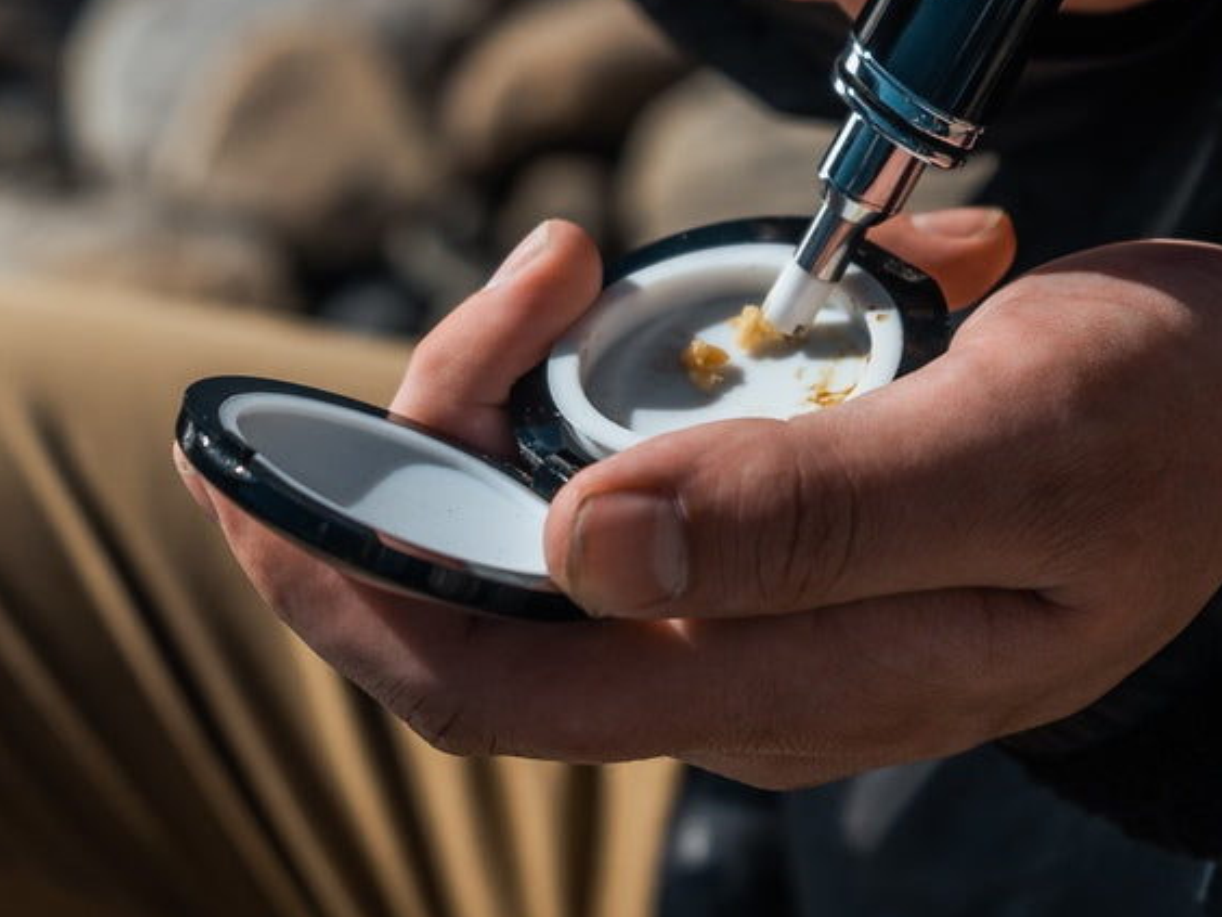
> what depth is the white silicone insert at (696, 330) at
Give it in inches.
22.9
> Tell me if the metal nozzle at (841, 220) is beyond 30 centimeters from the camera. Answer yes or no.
yes
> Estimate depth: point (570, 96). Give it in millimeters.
1295
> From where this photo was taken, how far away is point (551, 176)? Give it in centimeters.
128.9
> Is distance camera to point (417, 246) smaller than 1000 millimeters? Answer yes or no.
no
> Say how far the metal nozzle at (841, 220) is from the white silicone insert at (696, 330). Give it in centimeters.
2.9
